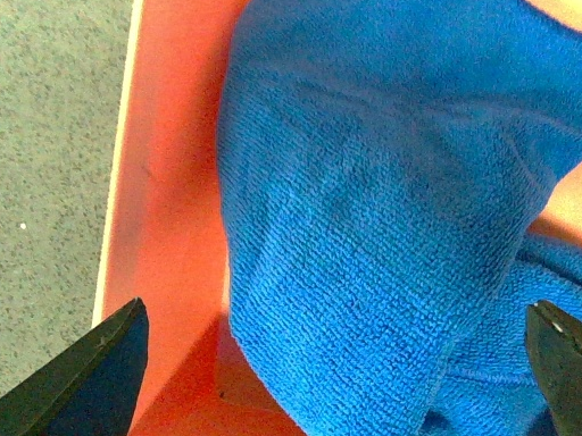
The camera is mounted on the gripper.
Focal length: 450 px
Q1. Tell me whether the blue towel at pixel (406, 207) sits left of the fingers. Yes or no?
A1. No

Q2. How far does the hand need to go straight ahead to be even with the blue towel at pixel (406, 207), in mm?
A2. Approx. 61 mm

